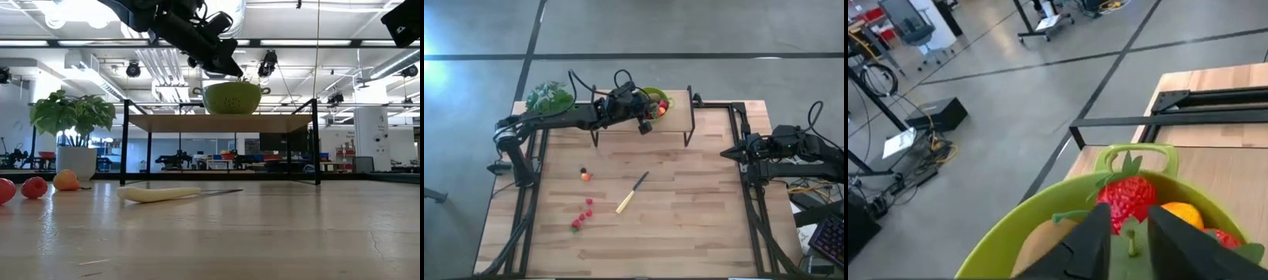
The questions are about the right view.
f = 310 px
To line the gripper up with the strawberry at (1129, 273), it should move 0 inches to the right and 1 inch down.
